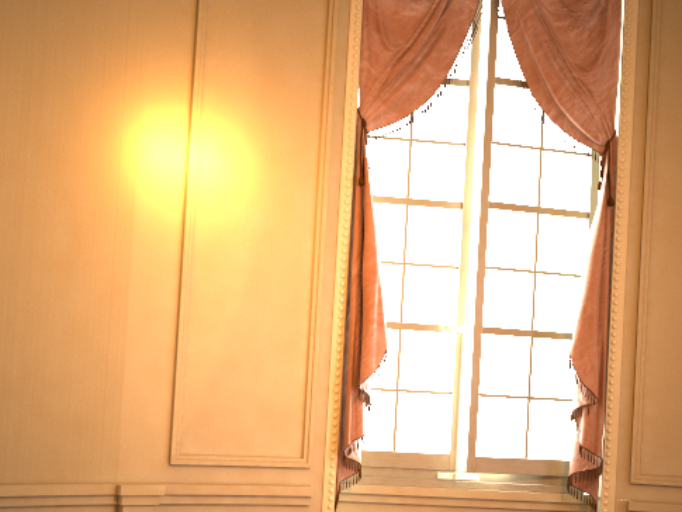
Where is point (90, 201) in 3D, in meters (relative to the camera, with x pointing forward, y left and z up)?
(5.29, 1.06, 0.23)

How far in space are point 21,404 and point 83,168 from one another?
1.02m

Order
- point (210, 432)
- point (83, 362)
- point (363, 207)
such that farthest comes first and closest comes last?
point (363, 207)
point (210, 432)
point (83, 362)

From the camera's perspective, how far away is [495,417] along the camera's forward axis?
6124 millimetres

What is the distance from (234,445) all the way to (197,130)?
1.42 metres

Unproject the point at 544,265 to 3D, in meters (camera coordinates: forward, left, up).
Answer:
(6.28, -1.02, -0.05)

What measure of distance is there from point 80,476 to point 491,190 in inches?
96.5

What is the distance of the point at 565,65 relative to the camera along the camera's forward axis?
6.23 m

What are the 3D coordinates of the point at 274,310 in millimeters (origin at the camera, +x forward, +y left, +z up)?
(5752, 306, -252)

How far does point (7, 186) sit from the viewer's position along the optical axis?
5.01 m

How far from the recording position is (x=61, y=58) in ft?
17.1

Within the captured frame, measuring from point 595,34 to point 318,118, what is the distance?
147 cm

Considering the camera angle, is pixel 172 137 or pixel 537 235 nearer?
pixel 172 137

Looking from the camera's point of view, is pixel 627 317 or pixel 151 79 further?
pixel 627 317

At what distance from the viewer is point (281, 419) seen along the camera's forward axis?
5725mm

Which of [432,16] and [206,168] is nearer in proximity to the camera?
[206,168]

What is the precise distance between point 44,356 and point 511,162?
253 centimetres

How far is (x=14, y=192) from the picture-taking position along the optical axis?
5.04m

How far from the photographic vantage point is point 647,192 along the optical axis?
6.11 meters

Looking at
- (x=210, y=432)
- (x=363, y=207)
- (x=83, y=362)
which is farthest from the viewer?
(x=363, y=207)

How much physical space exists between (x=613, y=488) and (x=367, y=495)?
1193 mm

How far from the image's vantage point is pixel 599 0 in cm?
623

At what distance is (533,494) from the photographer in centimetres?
616
